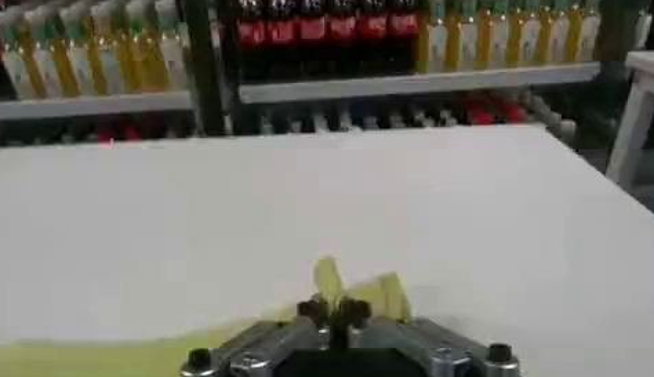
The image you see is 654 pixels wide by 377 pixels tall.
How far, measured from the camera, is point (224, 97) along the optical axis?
1022mm

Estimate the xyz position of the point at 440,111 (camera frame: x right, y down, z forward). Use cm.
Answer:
(32.1, -21.7, 130.5)

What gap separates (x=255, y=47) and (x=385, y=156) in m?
0.647

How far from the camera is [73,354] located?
274 millimetres

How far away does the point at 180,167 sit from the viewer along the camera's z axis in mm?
545

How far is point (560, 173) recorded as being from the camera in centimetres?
49.5

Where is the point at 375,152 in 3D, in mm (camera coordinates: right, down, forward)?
(60, -43, 562)

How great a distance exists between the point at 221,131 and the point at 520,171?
71.5cm

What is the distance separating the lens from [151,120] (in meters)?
1.264

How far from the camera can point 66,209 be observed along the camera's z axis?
463 millimetres

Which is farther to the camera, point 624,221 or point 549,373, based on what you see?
point 624,221

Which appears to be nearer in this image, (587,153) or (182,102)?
(182,102)

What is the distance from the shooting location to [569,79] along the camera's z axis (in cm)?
113.4

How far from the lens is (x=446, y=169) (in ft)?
1.693

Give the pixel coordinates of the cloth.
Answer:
(330, 281)

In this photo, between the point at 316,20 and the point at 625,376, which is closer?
the point at 625,376

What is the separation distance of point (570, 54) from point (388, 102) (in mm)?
474

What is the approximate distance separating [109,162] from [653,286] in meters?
0.569
